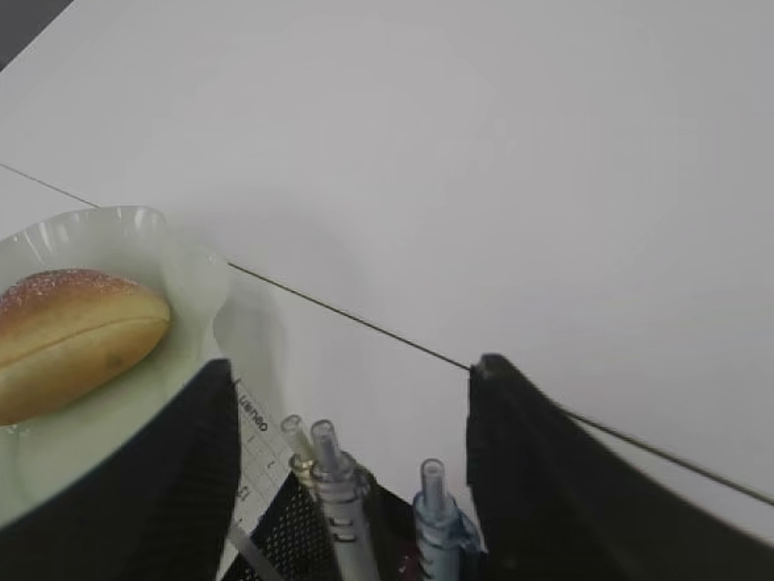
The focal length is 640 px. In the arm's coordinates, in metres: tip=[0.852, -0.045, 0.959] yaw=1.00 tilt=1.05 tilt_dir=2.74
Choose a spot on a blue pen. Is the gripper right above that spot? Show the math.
Blue pen: pixel (448, 535)
Going straight down, the gripper lands at: (467, 539)
Gap right in the image ~ 0.008 m (measured parallel to the ground, though from here the point appears left of the landing spot)
Gap up in the image ~ -0.018 m
Image right, in the arm's axes = (cos(yaw), sin(yaw)) = (cos(1.00), sin(1.00)) = (0.540, 0.841)
Image up, in the arm's axes = (-sin(yaw), cos(yaw)) = (-0.841, 0.540)
Move = gap right * image right + gap up * image up = 0.008 * (0.540, 0.841) + (-0.018) * (-0.841, 0.540) = (0.019, -0.003) m
Target = tip + move = (0.852, -0.045) + (0.019, -0.003) = (0.871, -0.048) m
Length of the move = sqrt(0.019**2 + (-0.003)**2) = 0.019 m
Lined up (within 0.02 m)? 0.019 < 0.02, so yes
